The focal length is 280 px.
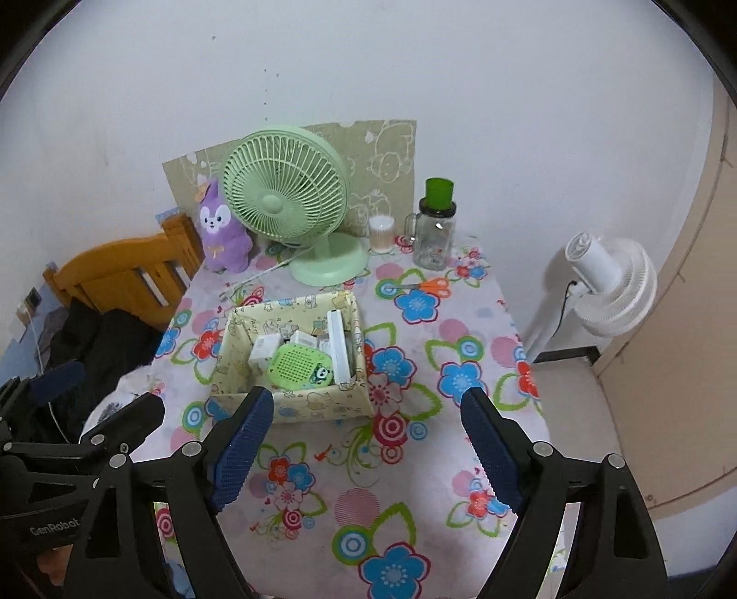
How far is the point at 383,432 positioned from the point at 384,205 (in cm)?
48.6

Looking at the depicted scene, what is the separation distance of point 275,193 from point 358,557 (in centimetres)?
50.1

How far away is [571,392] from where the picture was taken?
1082 mm

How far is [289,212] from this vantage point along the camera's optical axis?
15.56 inches

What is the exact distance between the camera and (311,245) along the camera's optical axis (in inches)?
24.27

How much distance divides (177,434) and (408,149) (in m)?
0.693

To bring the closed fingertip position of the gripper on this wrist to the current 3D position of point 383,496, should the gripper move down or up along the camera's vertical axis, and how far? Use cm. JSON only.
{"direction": "down", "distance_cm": 19.3}

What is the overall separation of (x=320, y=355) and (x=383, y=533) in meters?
0.260

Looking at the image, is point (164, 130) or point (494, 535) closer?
point (494, 535)

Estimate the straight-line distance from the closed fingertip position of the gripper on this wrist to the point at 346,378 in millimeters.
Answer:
214

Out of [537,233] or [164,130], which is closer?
[164,130]

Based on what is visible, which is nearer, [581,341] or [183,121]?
[183,121]

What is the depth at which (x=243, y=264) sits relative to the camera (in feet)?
2.021

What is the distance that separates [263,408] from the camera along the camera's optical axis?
99mm

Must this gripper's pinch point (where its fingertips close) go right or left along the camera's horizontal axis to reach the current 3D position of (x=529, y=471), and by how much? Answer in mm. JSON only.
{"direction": "right", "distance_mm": 40}

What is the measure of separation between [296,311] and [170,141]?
1.739ft

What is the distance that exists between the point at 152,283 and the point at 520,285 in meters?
1.214

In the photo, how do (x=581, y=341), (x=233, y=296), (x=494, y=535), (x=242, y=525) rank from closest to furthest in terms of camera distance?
1. (x=494, y=535)
2. (x=242, y=525)
3. (x=233, y=296)
4. (x=581, y=341)

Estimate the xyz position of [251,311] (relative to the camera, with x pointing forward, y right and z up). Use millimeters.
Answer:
(407, -174, 6)

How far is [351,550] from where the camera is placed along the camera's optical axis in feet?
0.850

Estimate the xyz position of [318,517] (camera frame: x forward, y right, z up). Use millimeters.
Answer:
(290, -62, -256)

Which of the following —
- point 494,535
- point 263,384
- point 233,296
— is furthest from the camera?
point 233,296

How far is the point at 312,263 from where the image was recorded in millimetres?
584

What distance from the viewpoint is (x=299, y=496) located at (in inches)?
12.17

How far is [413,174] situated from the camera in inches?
22.06

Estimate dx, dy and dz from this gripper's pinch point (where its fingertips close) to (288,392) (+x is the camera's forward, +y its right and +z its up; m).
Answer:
(0.178, -0.090, -0.052)

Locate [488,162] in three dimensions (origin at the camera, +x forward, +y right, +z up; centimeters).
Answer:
(52.6, 27.4, 34.1)
